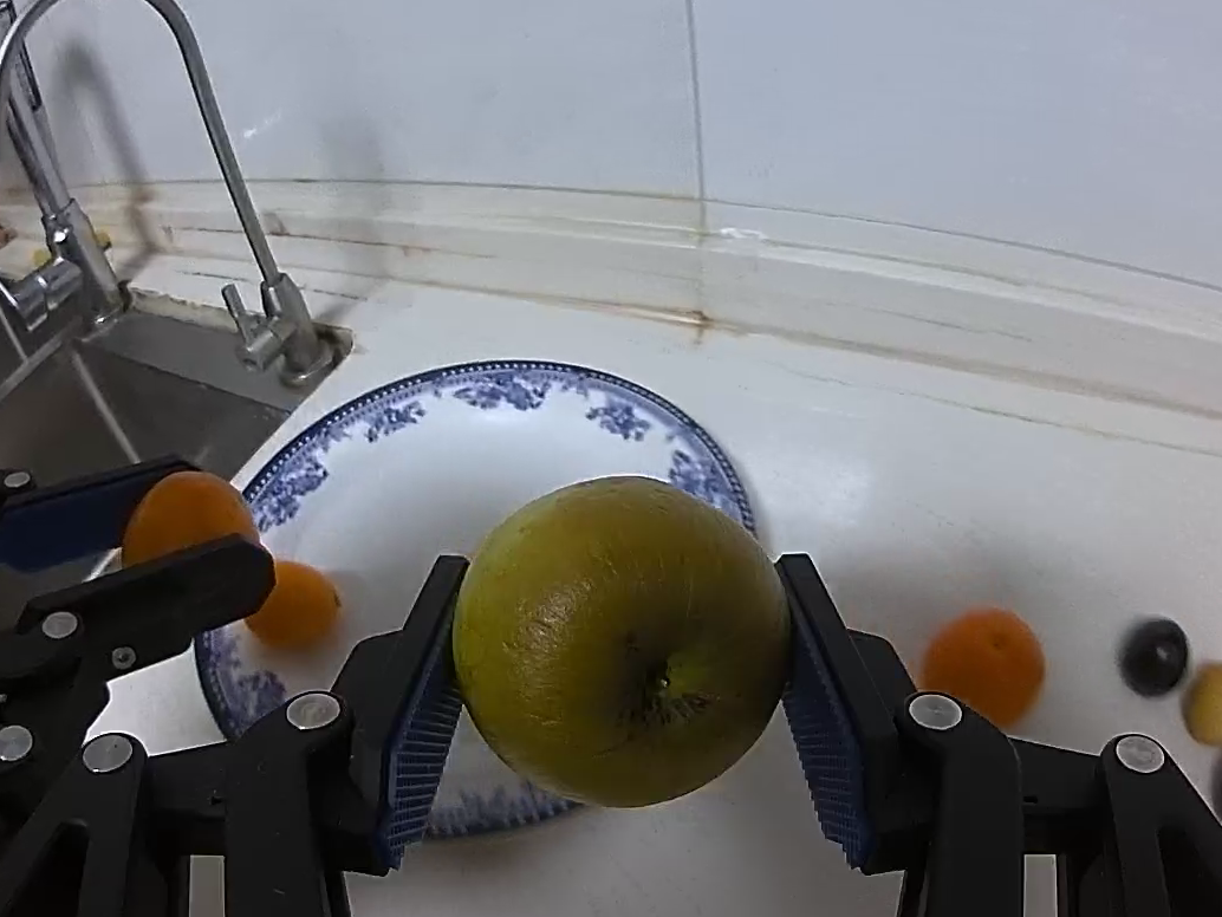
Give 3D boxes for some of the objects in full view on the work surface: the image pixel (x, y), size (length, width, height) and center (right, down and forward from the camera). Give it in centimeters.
black round fruit: [1155, 657]; [2.4, 1.9, 2.4]; [18.4, 7.8, 19.4] cm

